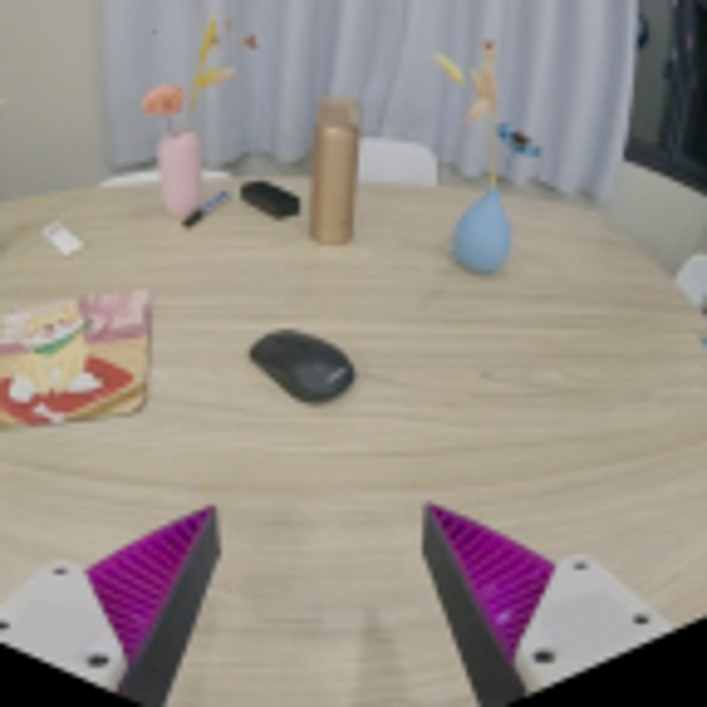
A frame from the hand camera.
how far point column 498, row 179 from point column 625, row 51
I need it in centimeters. Format: JSON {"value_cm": 74.4}
I want to know how far point column 625, row 51 is from the camera. I need it in centimeters. Format: JSON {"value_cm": 93.2}
i need the depth for point column 498, row 179
I need it in centimeters. Format: JSON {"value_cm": 133.6}
Distance of point column 311, row 459 from the lens (centimeters)? Format: JSON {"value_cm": 33.9}
Can you tell me whether point column 365, row 650 or point column 282, row 110 is closer to the camera? Format: JSON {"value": "point column 365, row 650"}
